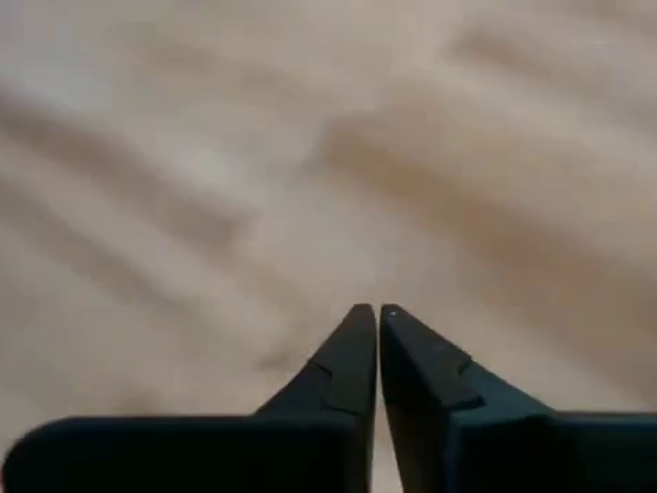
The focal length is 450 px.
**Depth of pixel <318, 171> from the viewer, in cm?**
It's 26.6 cm away.

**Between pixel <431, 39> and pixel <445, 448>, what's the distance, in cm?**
Approximately 24.2 cm.

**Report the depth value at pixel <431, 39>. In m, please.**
Its depth is about 0.249 m.

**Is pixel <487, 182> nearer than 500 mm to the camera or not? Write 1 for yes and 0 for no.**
1

